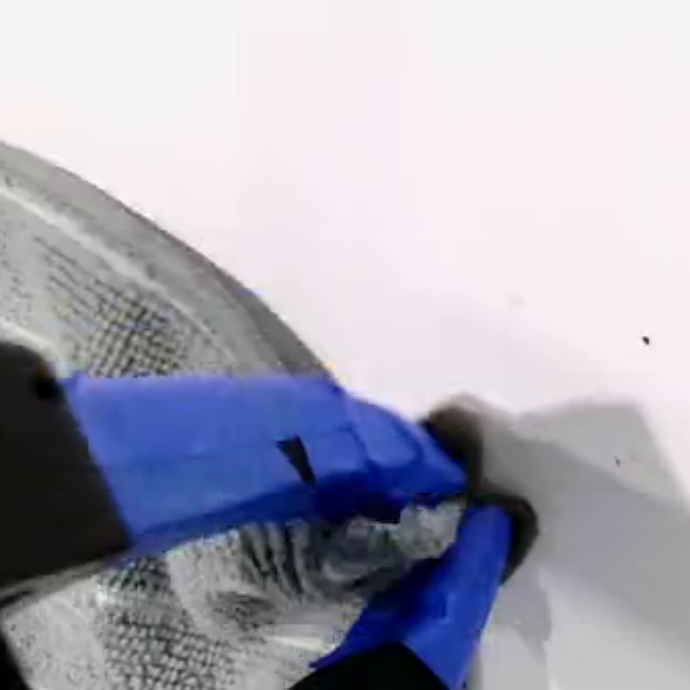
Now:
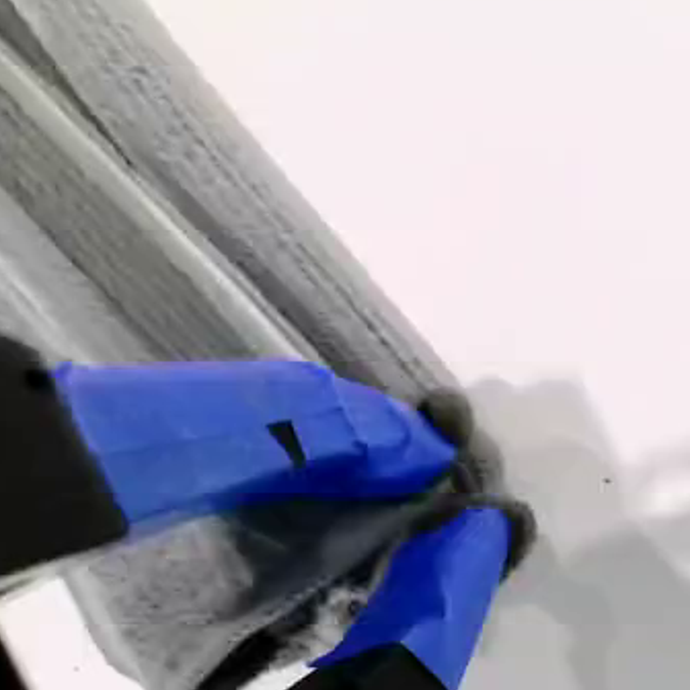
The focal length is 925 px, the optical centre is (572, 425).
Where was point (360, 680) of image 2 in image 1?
on the gripper
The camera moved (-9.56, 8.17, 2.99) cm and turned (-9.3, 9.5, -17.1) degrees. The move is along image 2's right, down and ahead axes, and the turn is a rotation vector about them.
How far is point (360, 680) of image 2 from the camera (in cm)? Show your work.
Match in image 1: it moves with the camera, so can't triangulate
Depth by eye ≈ 9.6 cm
